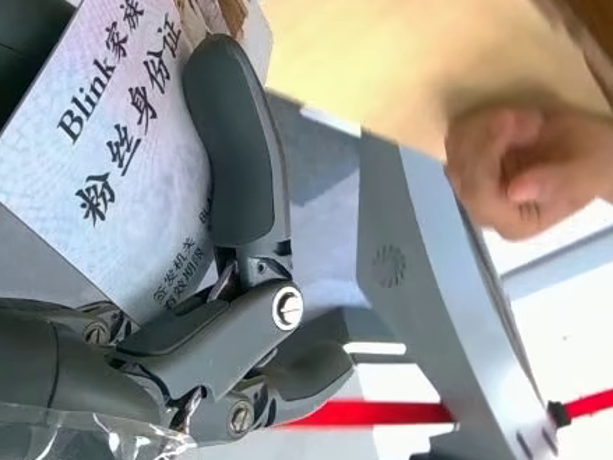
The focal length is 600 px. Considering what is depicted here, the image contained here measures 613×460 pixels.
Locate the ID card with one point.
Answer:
(117, 115)

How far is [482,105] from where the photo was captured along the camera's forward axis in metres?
0.392

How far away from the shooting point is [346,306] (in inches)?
128.61

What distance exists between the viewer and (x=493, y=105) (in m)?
0.391

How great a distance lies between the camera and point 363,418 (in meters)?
1.052

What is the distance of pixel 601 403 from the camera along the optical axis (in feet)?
4.750
